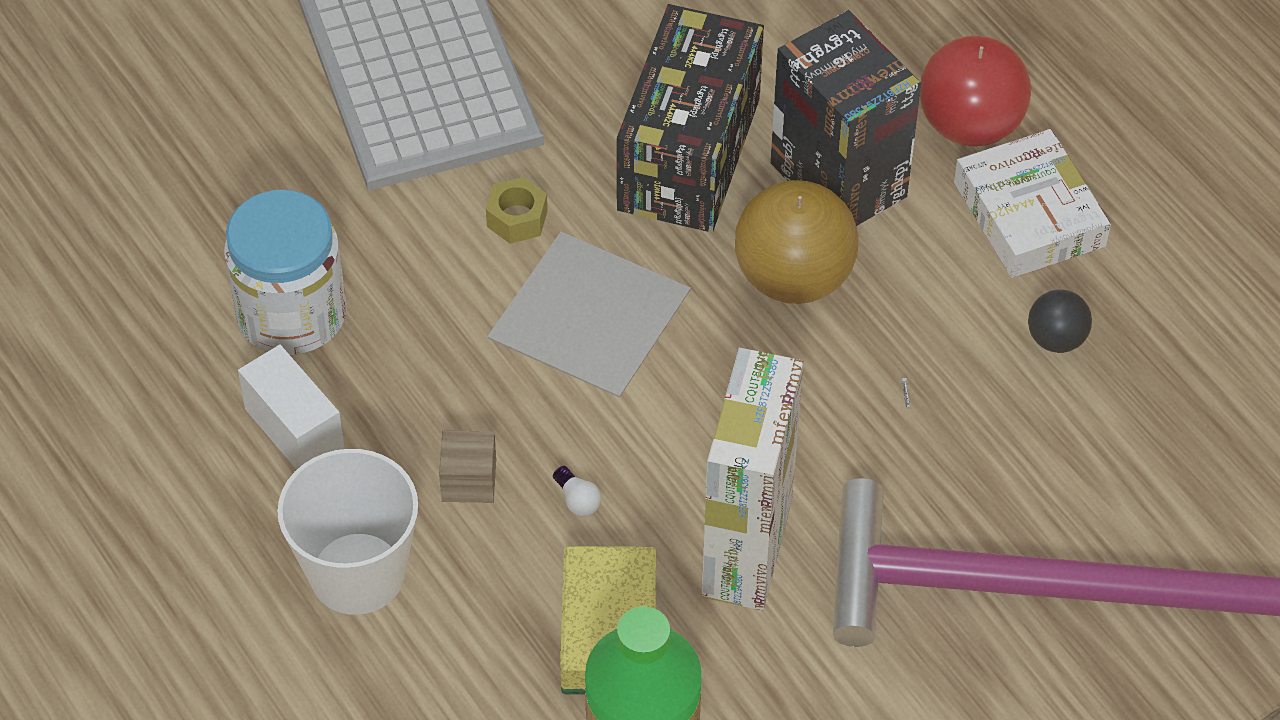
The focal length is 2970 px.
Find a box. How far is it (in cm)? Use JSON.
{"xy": [1031, 203], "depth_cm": 205.0}
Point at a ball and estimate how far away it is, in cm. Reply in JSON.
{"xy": [1060, 321], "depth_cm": 198.0}
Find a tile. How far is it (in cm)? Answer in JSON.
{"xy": [589, 314], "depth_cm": 202.7}
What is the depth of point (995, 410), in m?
1.985
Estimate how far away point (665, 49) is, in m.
2.059
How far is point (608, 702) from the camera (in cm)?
171.6
